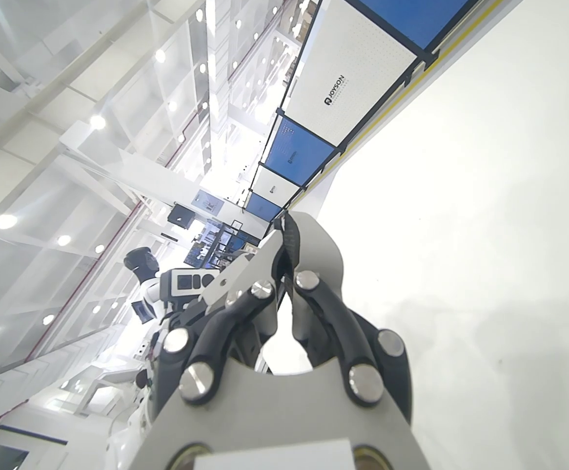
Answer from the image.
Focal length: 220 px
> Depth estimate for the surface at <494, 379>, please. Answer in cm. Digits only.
13.4
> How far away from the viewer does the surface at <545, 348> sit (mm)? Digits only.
117
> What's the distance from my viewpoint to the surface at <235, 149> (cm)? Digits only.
579.5
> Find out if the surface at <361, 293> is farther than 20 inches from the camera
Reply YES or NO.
NO
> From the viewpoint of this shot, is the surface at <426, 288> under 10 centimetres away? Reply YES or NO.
NO
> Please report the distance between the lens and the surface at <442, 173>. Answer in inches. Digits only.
10.1
